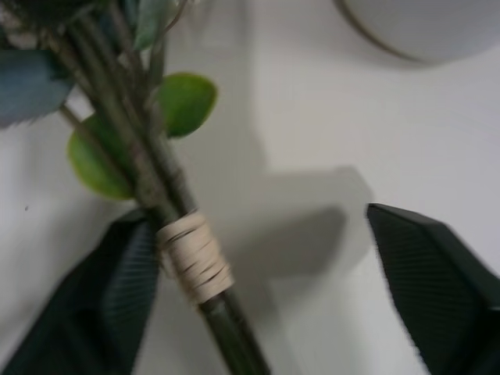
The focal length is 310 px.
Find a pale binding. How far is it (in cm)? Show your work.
Location: (195, 257)
Edges: (174, 222), (215, 295)
Size in the image = √((215 − 174)² + (295 − 222)²) = 84 px
Physical size ≈ 2.3 cm
Depth = focal length × physical size / size in the image = 310 × 2.3 / 84 = 8.5 cm
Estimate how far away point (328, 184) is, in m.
0.116
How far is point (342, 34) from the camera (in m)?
0.129
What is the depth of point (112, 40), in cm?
8.1
